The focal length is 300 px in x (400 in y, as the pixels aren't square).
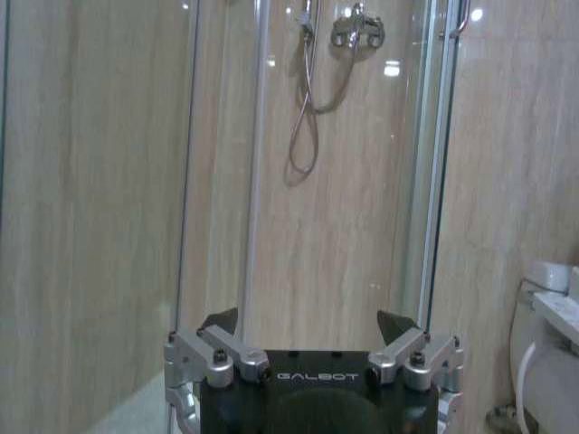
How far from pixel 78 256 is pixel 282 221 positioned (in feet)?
2.548

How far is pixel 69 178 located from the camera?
528 mm

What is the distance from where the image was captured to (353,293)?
1173 millimetres

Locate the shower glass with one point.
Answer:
(308, 319)

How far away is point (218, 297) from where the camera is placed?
126.6 centimetres

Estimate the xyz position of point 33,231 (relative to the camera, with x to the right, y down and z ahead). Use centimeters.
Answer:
(-48.7, 1.8, 54.7)

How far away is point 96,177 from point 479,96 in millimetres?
1228

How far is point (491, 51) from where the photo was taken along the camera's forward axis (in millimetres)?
1099

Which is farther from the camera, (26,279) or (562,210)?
(562,210)

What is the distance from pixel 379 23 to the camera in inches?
44.95

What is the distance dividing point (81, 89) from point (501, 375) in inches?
55.06

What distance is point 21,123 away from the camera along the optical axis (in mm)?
532

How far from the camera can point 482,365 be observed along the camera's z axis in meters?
1.091

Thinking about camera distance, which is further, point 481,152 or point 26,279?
point 481,152

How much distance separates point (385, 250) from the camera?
1154 millimetres

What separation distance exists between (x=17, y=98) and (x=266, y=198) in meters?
0.807

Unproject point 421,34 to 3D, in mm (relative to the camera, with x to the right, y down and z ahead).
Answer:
(484, -527, 1132)

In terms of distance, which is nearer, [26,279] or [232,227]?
[26,279]
